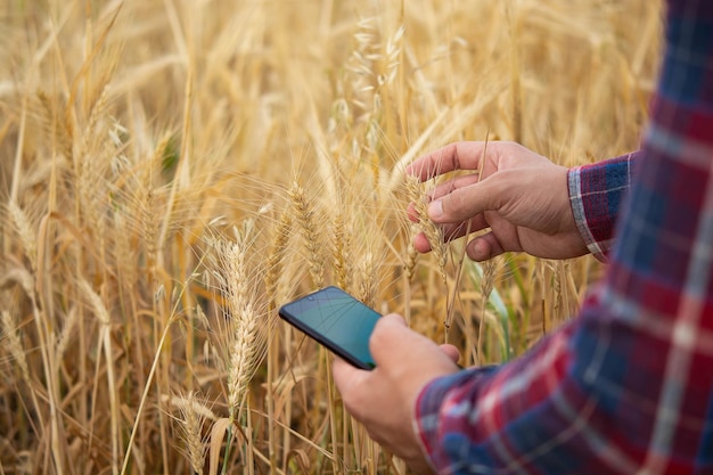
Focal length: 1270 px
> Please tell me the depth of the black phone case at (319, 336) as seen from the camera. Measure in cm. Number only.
105.3
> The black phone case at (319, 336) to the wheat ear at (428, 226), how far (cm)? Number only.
20.8
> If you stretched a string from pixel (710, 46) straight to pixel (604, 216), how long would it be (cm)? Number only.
45.2
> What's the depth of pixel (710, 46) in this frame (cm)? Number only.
81.5
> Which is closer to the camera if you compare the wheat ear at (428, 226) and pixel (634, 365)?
pixel (634, 365)
